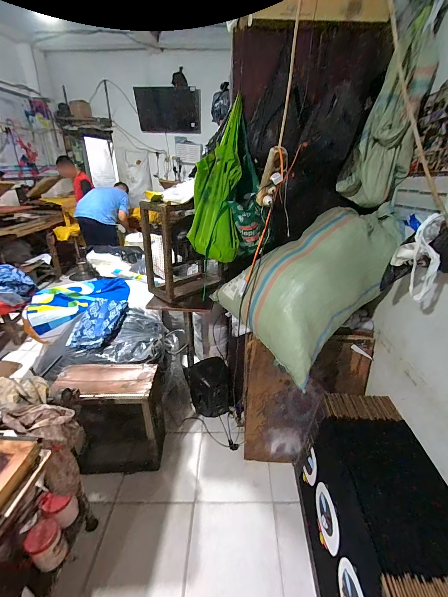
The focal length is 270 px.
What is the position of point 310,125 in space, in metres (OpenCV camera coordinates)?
(0.385, -0.765, 1.182)

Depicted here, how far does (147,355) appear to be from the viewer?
157.2cm

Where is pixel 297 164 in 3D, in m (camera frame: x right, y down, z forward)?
(0.341, -0.611, 1.228)

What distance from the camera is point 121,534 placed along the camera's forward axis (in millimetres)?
1300

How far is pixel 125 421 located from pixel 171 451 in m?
0.34

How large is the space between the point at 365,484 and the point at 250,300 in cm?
78.7

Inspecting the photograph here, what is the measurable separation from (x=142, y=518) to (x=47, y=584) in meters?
0.42

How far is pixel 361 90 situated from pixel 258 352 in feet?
3.96

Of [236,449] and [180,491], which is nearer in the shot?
[180,491]

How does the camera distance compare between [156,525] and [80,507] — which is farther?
[156,525]

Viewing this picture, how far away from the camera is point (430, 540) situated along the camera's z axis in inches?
30.41

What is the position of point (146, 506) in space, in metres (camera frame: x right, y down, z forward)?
(-0.388, 1.060, 1.389)

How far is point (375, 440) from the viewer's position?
1.00m

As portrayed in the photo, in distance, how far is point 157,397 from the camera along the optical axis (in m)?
1.47

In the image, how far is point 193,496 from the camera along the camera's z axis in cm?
143.7

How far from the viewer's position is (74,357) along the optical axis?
1557 millimetres

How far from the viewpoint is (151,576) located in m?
1.17

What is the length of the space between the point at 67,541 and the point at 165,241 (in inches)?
53.94

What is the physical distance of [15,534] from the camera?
102.3 centimetres

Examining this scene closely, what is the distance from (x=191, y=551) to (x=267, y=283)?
1.27 meters

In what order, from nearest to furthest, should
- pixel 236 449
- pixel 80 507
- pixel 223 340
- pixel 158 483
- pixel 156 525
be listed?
pixel 80 507
pixel 156 525
pixel 158 483
pixel 236 449
pixel 223 340

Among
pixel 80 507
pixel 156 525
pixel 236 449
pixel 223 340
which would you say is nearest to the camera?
pixel 80 507

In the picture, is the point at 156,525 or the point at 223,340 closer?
the point at 156,525
